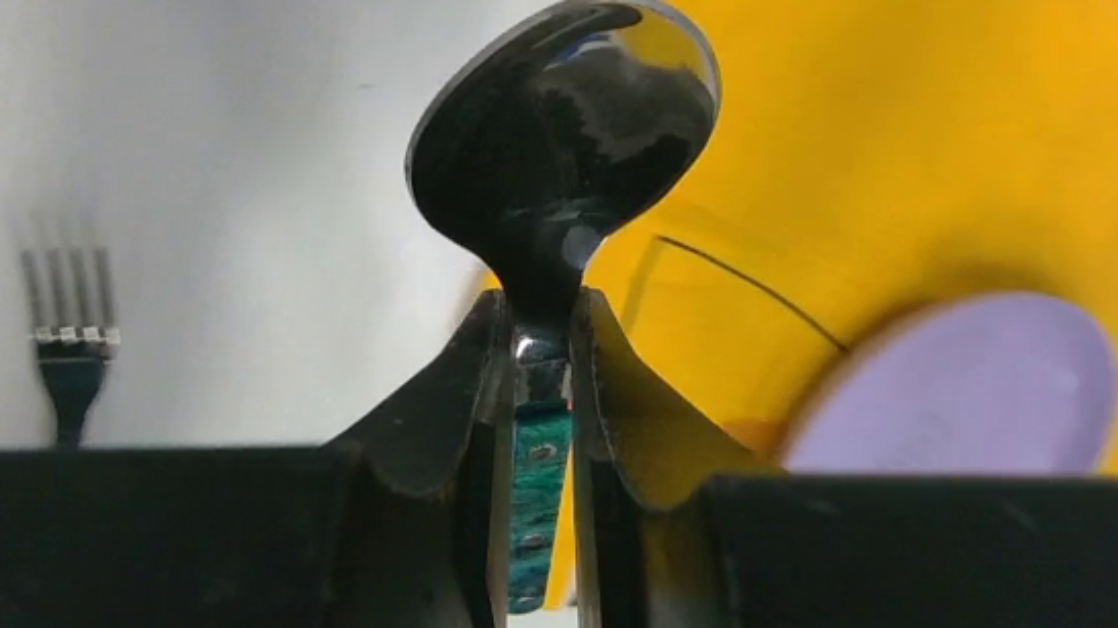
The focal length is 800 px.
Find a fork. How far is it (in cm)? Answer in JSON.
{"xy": [68, 277], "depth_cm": 25.6}
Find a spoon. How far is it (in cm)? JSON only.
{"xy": [582, 113], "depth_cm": 12.1}
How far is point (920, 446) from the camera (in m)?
0.40
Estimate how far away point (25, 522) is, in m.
0.03
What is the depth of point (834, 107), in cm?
31.2
